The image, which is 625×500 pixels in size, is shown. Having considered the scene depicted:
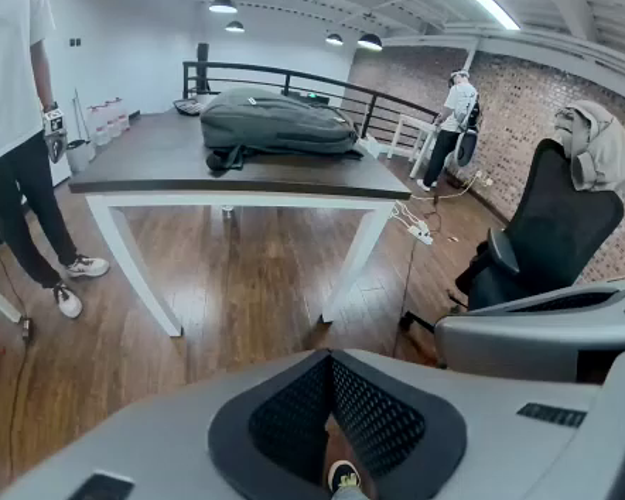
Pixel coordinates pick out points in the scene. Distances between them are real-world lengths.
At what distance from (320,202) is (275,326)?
0.727 metres

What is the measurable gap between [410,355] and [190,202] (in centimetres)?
113.1

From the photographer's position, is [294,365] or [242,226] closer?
[294,365]

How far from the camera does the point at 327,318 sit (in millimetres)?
1041

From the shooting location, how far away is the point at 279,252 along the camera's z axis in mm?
1346

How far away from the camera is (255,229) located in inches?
57.25

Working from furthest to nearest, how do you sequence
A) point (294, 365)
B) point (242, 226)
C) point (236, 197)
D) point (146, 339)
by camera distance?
point (242, 226) → point (146, 339) → point (236, 197) → point (294, 365)

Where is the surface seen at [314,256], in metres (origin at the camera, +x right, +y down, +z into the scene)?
(0.013, 0.041, 1.358)

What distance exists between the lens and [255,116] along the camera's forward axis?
46.9 cm

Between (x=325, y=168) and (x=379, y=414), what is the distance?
0.537 meters

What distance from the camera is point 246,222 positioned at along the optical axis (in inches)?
58.71

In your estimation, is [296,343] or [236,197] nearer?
[236,197]

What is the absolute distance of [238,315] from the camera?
3.363ft

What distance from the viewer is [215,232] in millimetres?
1384

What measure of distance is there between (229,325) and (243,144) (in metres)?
0.827

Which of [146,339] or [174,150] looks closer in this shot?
[174,150]

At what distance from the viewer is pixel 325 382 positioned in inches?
3.68

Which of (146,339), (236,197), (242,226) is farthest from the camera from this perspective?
(242,226)

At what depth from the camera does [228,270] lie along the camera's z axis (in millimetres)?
1196

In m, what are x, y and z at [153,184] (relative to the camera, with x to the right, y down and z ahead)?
(-0.331, -0.132, 0.380)

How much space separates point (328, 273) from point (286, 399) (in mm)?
1218

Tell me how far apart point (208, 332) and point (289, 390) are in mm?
1055

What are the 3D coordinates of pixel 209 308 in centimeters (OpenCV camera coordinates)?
(-52.2, 29.9, 102.6)
